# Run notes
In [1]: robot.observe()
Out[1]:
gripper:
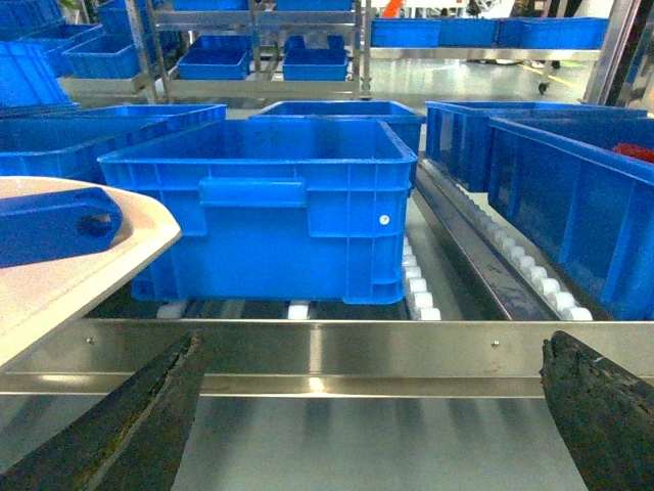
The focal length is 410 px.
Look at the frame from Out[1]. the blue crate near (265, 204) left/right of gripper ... left
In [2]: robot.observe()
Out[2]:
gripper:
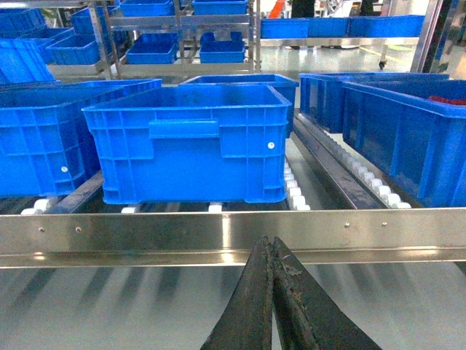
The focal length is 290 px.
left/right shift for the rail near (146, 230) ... left by 0.16 m
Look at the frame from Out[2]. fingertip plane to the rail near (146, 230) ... 0.27 m
